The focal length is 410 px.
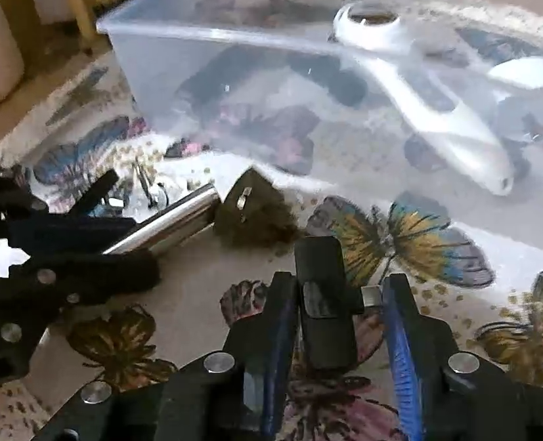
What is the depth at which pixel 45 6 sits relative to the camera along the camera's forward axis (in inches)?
14.66

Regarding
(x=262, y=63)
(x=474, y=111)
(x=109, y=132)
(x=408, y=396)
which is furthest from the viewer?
(x=109, y=132)

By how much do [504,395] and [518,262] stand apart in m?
0.09

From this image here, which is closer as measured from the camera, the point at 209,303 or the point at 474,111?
the point at 474,111

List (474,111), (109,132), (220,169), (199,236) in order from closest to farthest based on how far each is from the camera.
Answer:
(474,111)
(199,236)
(220,169)
(109,132)

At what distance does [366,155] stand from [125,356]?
125 mm

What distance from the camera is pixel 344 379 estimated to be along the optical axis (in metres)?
0.13

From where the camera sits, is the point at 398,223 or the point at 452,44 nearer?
the point at 398,223

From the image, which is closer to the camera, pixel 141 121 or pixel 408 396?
pixel 408 396

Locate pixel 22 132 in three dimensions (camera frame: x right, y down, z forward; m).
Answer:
(-0.192, -0.060, 0.261)

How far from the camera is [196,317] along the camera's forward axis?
0.15 meters

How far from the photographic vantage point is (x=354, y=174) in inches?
6.63

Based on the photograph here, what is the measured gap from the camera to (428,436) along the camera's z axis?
6.4cm

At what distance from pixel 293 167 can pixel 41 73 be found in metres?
0.33

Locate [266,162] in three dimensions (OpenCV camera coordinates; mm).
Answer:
(-2, -28, 195)

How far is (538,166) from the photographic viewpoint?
4.39 inches

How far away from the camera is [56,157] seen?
0.23m

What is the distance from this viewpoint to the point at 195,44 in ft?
0.51

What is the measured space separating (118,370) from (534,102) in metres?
0.17

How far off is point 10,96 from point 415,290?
41.1cm

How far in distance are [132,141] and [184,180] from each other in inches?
2.13

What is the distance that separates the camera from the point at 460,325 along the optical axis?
0.13 m

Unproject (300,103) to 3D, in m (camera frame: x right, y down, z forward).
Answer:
(0.010, -0.045, 0.151)
